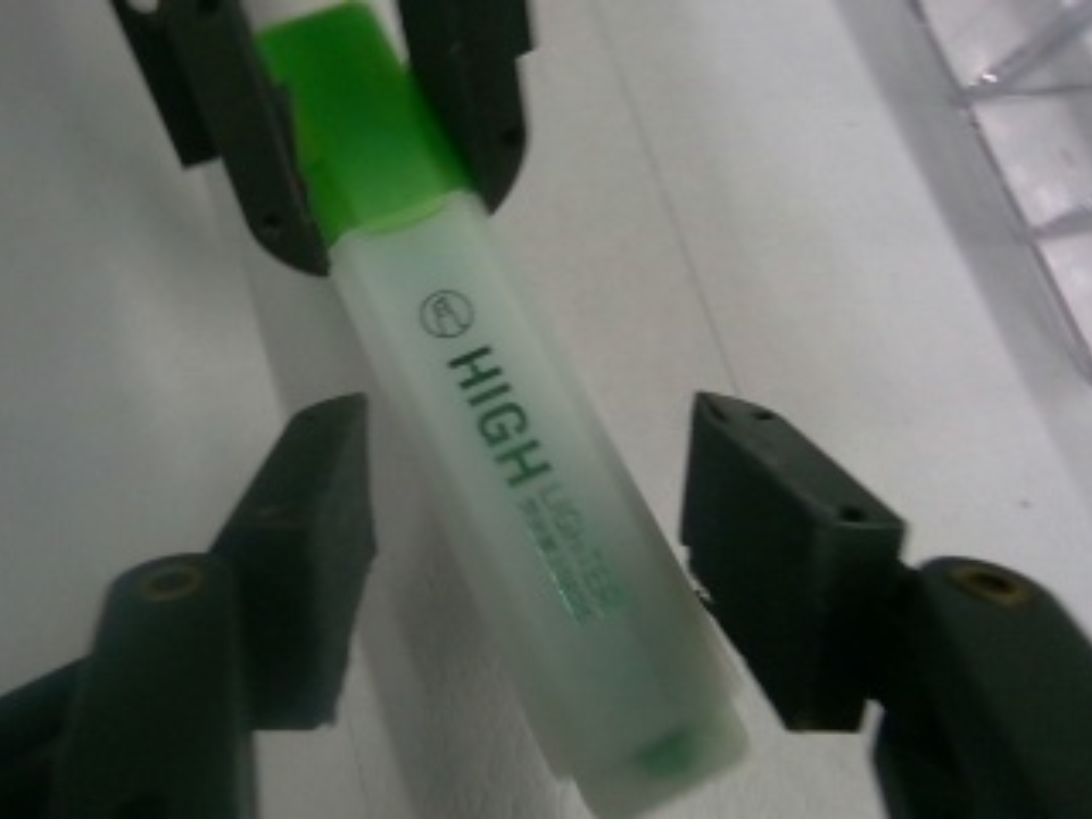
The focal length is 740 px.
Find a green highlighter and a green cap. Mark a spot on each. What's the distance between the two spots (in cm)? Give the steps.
Green highlighter: pixel (602, 633), depth ≈ 7.6 cm
Green cap: pixel (380, 165), depth ≈ 11.0 cm
Gap across the image ≈ 6.5 cm
Depth gap = 11.0 - 7.6 = 3.4 cm
Distance = √(gap across the image² + depth gap²) = √(6.5² + 3.4²) = 7.3 cm
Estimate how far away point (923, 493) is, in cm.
16.2
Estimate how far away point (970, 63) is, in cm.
20.4
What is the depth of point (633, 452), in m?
0.149
